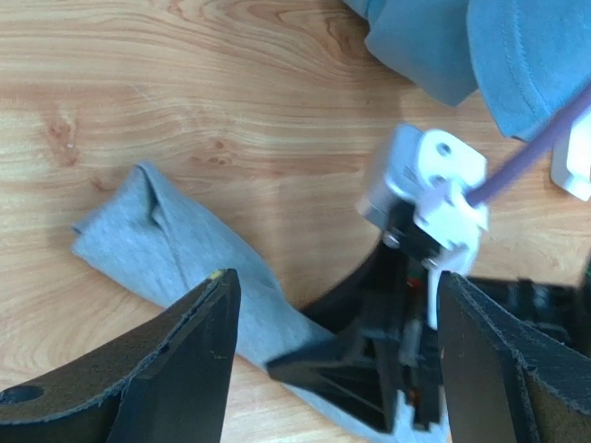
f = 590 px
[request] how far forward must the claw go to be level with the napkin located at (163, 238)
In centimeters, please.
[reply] About 10.7 cm
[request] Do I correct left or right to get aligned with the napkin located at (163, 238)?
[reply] Left
